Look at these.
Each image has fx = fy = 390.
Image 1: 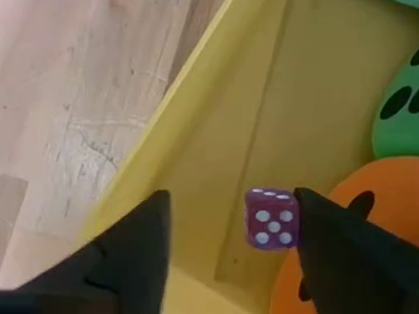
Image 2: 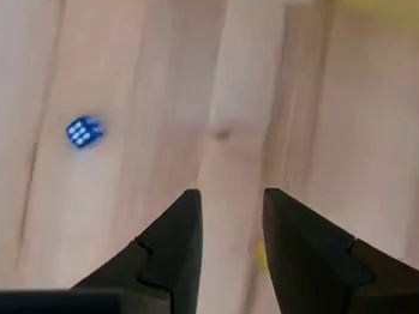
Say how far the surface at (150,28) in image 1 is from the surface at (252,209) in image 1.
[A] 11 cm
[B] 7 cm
[A]
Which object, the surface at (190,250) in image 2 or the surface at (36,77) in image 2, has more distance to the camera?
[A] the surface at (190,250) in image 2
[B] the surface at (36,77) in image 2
[B]
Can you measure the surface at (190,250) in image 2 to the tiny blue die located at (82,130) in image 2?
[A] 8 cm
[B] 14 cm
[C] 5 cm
[B]
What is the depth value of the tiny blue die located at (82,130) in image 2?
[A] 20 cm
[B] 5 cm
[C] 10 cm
[A]
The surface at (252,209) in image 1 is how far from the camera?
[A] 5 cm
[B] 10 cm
[B]
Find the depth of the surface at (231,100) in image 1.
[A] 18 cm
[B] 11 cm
[A]
